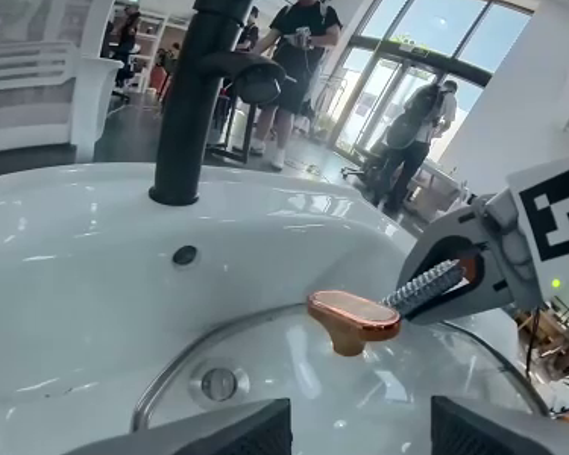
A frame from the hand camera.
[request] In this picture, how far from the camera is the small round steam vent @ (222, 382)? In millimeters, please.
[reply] about 201 mm
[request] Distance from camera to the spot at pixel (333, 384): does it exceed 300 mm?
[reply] no
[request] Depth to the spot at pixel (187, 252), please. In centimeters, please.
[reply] about 20.3 cm
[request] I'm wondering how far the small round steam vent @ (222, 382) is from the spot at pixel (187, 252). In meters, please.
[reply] about 0.132 m
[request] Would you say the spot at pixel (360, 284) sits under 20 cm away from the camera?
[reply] no
